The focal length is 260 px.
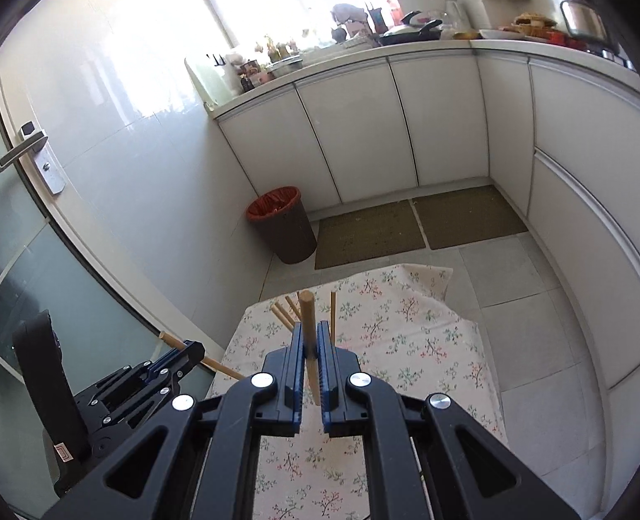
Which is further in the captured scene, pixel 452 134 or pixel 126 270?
pixel 452 134

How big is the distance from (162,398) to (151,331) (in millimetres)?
447

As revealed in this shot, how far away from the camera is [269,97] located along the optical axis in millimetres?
922

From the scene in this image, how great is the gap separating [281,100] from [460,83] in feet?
2.58

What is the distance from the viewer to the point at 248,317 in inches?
27.51

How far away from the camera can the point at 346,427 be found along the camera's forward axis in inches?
2.41

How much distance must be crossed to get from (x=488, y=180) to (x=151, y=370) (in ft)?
4.87

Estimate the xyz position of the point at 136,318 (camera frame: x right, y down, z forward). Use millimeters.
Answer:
(-395, 124, 436)

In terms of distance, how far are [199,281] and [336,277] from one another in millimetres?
552

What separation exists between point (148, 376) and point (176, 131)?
918 mm

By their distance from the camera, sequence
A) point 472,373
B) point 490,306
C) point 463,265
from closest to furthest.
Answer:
point 472,373, point 490,306, point 463,265

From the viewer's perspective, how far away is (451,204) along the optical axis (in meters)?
1.14

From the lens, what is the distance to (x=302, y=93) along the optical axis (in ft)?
2.97

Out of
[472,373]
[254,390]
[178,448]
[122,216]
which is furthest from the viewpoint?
[122,216]

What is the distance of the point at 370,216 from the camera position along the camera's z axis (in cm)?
127.7

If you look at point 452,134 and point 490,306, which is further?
point 452,134

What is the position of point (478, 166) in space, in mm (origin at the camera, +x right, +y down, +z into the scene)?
(796, -473, 1040)

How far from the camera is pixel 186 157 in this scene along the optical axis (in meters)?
0.80

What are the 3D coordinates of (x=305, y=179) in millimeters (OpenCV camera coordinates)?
(-71, -395, 1212)

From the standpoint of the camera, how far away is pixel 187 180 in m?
0.80

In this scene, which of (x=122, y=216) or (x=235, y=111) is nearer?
(x=122, y=216)

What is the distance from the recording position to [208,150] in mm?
938

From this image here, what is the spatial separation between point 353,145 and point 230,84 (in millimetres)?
807
